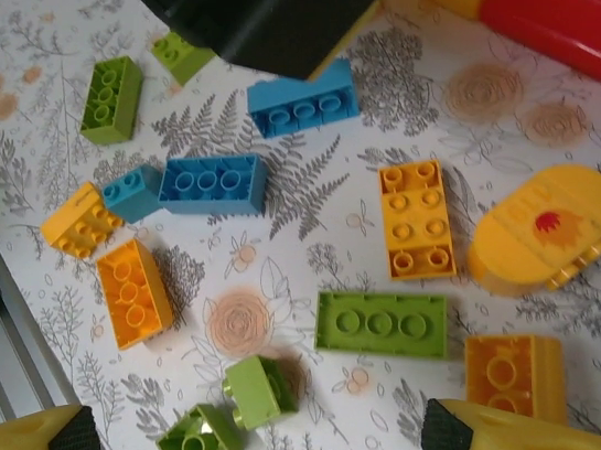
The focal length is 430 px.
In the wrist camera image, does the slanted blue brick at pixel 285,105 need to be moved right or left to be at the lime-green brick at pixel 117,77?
Left.
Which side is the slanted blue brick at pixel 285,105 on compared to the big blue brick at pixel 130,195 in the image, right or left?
Right.
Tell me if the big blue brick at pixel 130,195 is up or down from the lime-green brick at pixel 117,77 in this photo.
Down.
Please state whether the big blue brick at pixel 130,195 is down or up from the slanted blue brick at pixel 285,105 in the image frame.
Down.
